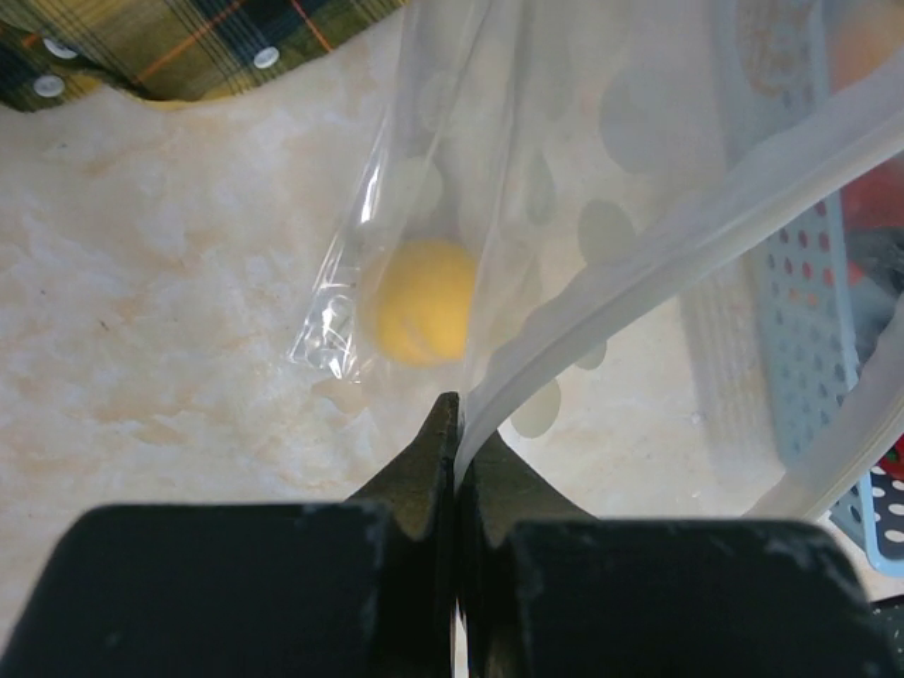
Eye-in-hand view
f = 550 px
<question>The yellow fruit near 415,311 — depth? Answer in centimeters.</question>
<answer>28.9 centimeters.</answer>
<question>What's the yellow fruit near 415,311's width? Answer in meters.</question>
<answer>0.058 meters.</answer>
